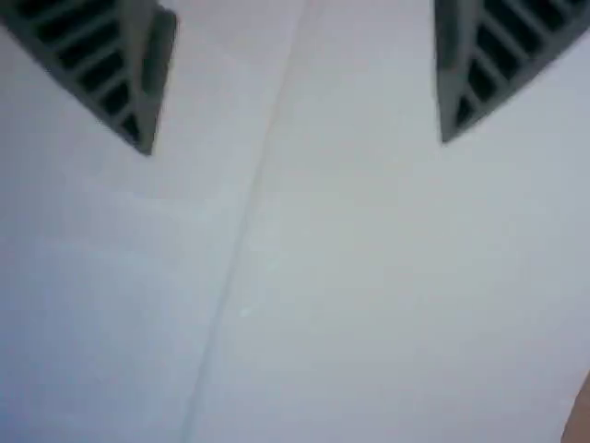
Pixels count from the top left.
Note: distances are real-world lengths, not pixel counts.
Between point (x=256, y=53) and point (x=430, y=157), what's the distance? 13.2 cm
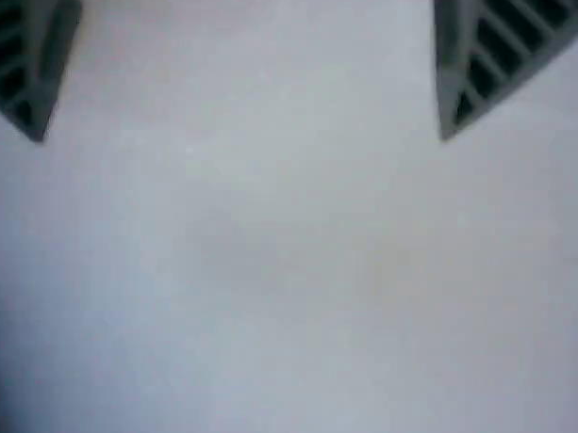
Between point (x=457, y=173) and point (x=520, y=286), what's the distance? 4.8 cm
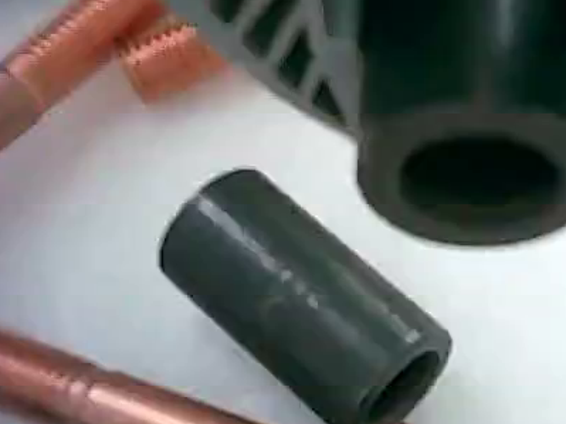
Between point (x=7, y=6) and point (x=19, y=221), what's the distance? 5.9 cm
